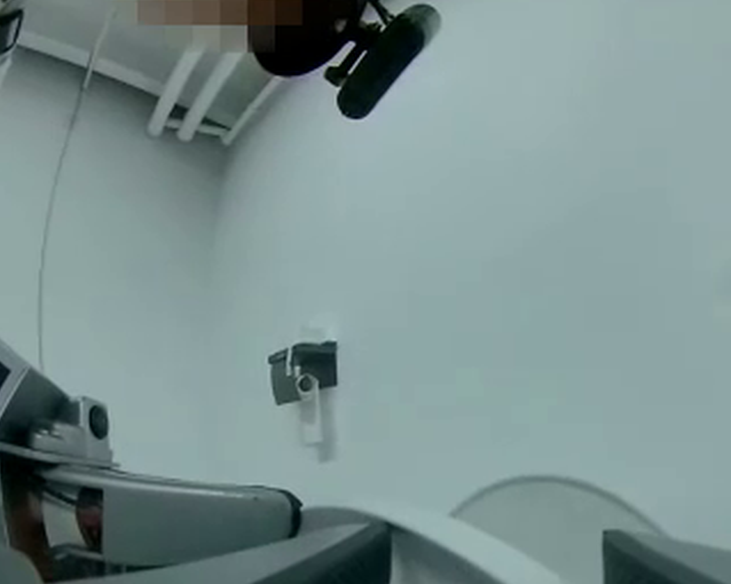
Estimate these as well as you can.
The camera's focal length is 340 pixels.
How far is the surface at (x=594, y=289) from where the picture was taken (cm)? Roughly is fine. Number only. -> 44
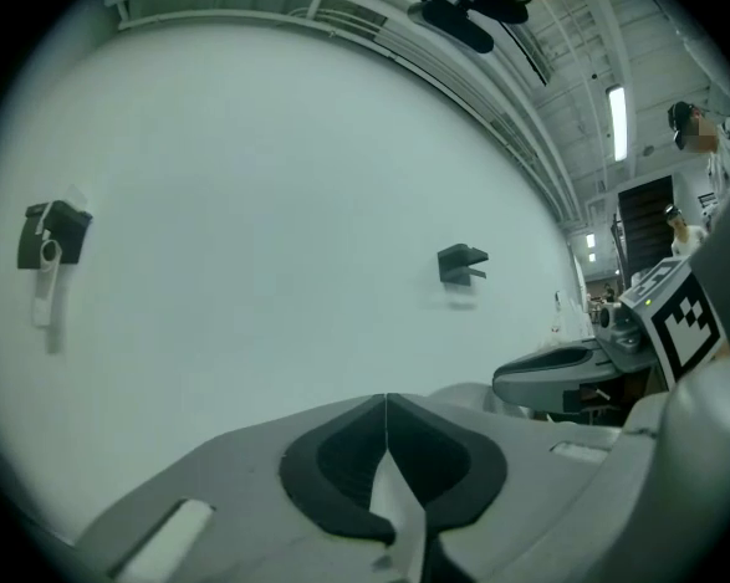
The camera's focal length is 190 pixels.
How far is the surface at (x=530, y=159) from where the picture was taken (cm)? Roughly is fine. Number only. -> 144
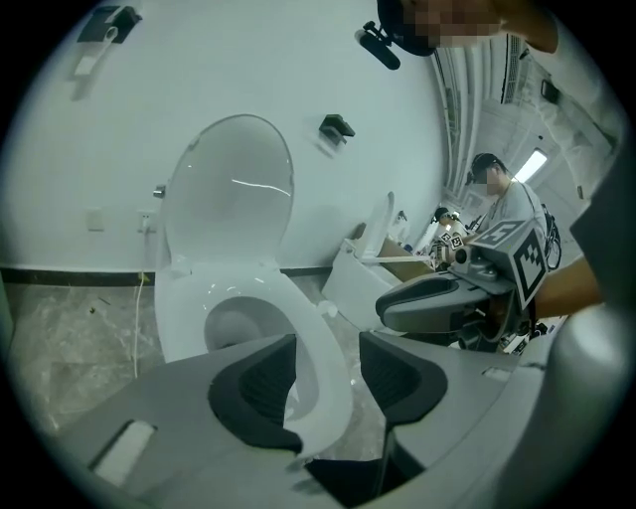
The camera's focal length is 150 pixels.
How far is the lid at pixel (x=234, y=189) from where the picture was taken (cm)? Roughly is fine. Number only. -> 34
